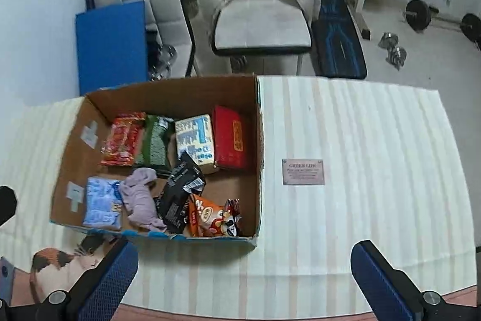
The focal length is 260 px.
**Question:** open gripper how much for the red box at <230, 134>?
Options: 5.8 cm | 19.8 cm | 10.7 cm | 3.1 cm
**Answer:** 5.8 cm

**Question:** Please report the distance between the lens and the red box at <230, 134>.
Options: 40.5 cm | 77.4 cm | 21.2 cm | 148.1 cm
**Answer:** 40.5 cm

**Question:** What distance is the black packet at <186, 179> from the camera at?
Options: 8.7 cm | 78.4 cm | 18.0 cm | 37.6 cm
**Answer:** 37.6 cm

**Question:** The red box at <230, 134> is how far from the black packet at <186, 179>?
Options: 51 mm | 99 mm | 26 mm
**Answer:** 99 mm

